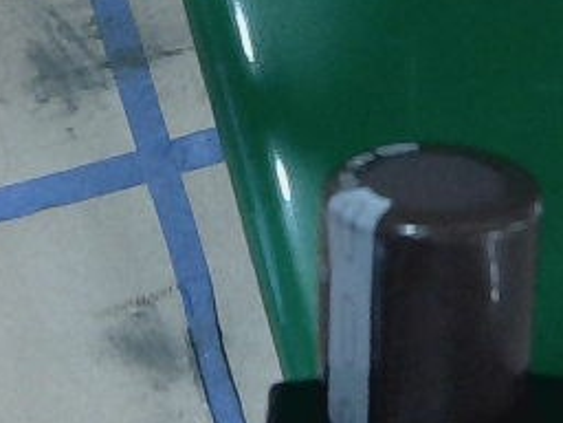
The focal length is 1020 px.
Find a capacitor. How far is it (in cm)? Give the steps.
Pixel: (429, 250)
Edge pixels: (322, 345), (528, 358)
Size in the image = sqrt((528 - 322)**2 + (358 - 345)**2) = 206 px
Actual size ~ 2.8 cm
Distance from the camera = focal length * actual size / size in the image = 1020 * 2.8 / 206 = 13.9 cm
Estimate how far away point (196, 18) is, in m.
0.220
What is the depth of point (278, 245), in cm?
22.7
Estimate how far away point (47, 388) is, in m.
0.304
